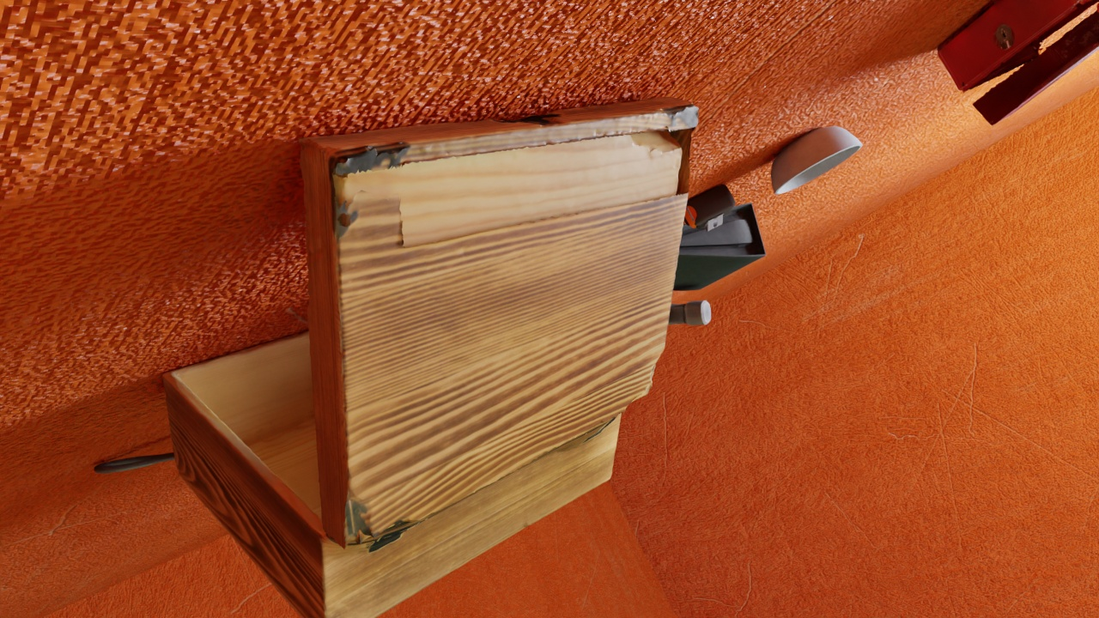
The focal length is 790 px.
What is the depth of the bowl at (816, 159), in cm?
89.8
